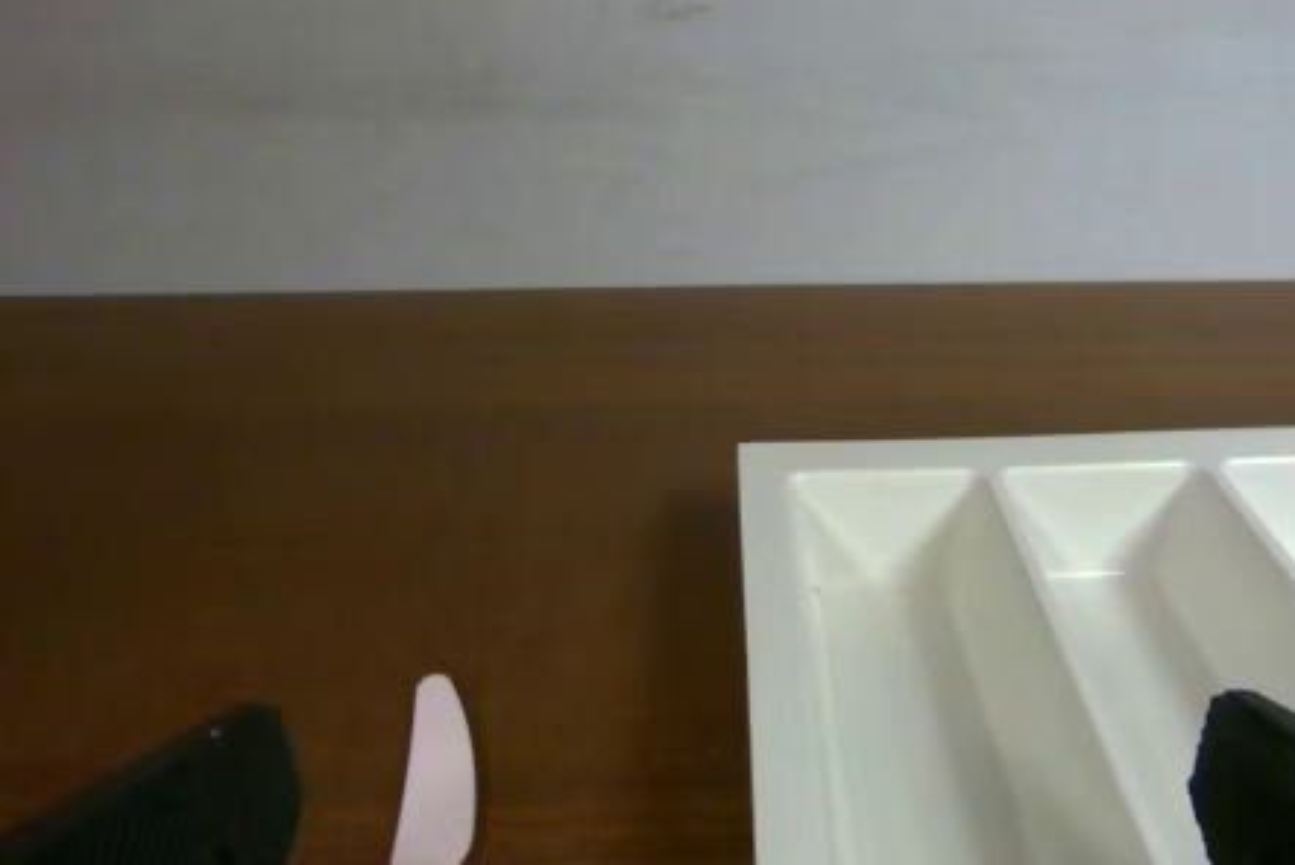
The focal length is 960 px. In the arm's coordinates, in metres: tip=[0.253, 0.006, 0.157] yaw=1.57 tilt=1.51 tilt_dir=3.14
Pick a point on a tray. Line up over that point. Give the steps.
Tray: pixel (1021, 587)
Where the gripper would land: below the image
Gap right in the image ≈ 0.088 m
Gap up in the image ≈ 0.174 m
Image right, in the arm's axes = (cos(yaw), sin(yaw)) = (cos(1.57), sin(1.57)) = (0.001, 1.000)
Image up, in the arm's axes = (-sin(yaw), cos(yaw)) = (-1.000, 0.001)
Move = gap right × image right + gap up × image up = 0.088 × (0.001, 1.000) + 0.174 × (-1.000, 0.001) = (-0.174, 0.088) m
New position = tip + move = (0.253, 0.006) + (-0.174, 0.088) = (0.079, 0.094) m
Distance to move = √((-0.174)² + 0.088²) = 0.195 m
Lined up to begin with (within 0.02 m)? 0.195 ≥ 0.02, so no
